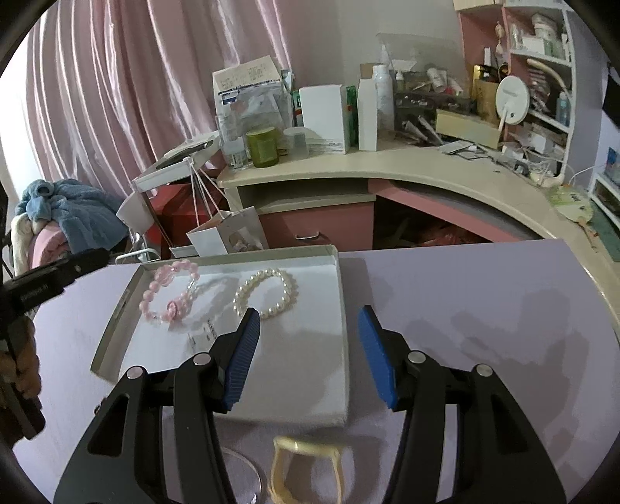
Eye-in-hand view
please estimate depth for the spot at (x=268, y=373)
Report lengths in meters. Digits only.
0.195
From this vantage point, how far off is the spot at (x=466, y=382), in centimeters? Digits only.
6.2
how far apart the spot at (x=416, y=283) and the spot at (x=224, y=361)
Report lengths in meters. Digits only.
0.229
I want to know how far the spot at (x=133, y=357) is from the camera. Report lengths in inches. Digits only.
8.4
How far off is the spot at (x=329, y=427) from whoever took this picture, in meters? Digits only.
0.154
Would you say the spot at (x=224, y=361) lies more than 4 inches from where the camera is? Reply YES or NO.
NO
